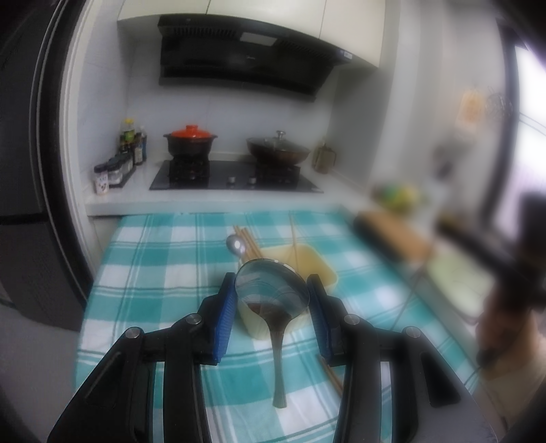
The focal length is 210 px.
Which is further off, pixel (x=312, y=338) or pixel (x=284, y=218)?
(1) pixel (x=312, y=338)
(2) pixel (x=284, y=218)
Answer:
(2)
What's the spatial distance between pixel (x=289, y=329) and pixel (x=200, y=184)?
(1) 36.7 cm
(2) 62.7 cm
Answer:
(2)
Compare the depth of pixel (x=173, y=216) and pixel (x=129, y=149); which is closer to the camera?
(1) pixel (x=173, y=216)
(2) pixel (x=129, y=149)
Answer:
(1)
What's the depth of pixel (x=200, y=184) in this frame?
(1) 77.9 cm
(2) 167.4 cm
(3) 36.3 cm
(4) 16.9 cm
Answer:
(1)
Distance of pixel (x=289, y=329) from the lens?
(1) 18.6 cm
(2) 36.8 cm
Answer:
(2)
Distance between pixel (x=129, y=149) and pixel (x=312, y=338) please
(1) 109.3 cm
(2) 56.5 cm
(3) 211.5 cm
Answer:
(1)
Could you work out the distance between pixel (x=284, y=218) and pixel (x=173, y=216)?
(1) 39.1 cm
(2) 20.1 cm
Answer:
(1)
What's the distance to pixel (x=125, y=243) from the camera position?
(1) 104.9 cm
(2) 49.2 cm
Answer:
(2)
